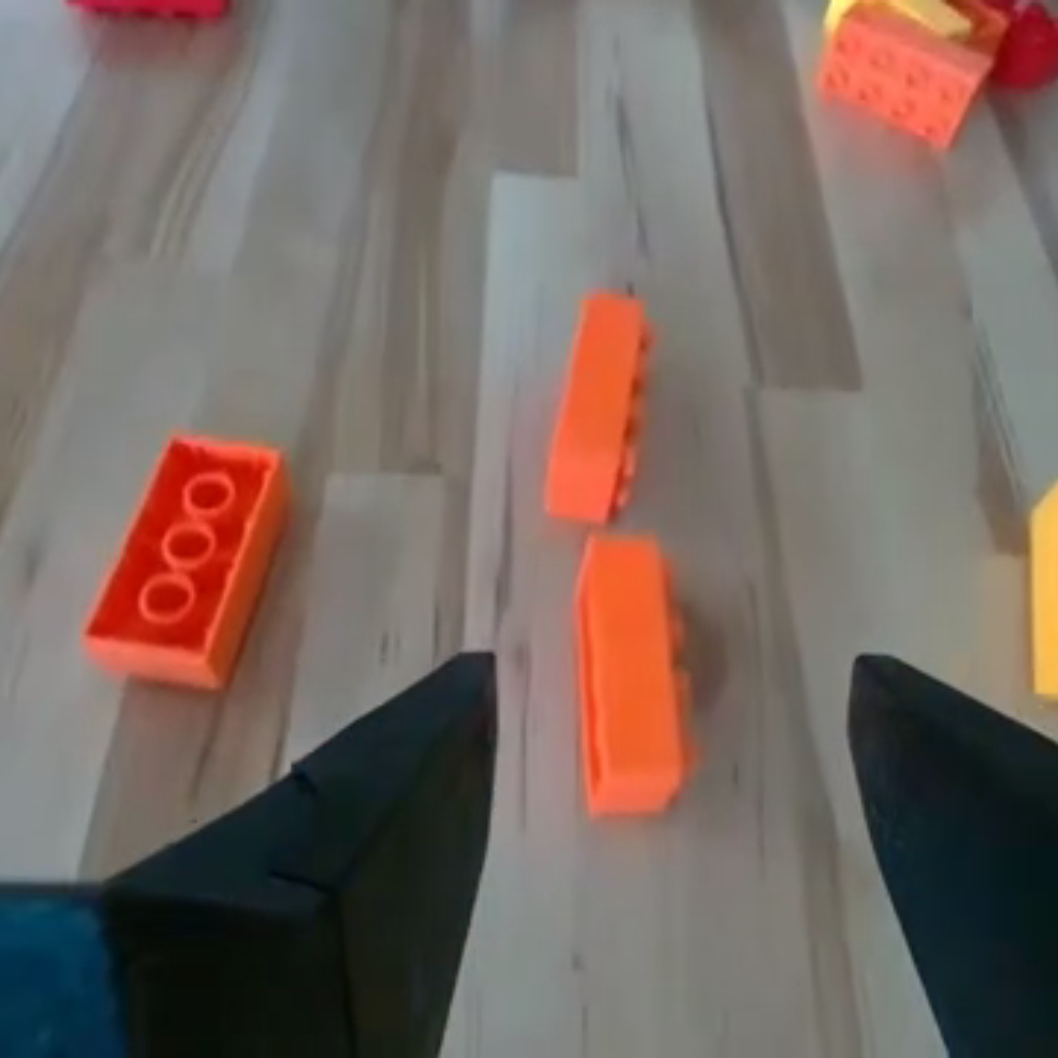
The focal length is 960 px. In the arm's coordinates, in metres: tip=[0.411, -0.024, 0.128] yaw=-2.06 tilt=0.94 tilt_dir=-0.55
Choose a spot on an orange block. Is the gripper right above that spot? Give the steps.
Orange block: pixel (627, 683)
Spot straight below the gripper: (598, 946)
Offset right in the picture ~ 0.004 m
Offset up in the picture ~ 0.054 m
Picture right, in the arm's axes = (cos(yaw), sin(yaw)) = (cos(-2.06), sin(-2.06)) = (-0.470, -0.883)
Picture up, in the arm's axes = (-sin(yaw), cos(yaw)) = (0.883, -0.470)
Move = offset right * picture right + offset up * picture up = 0.004 * (-0.470, -0.883) + 0.054 * (0.883, -0.470) = (0.046, -0.029) m
Goal = tip + move = (0.411, -0.024) + (0.046, -0.029) = (0.457, -0.053) m
Distance to move = sqrt(0.046**2 + (-0.029)**2) = 0.054 m
Lined up (within 0.02 m)? 0.054 >= 0.02, so no
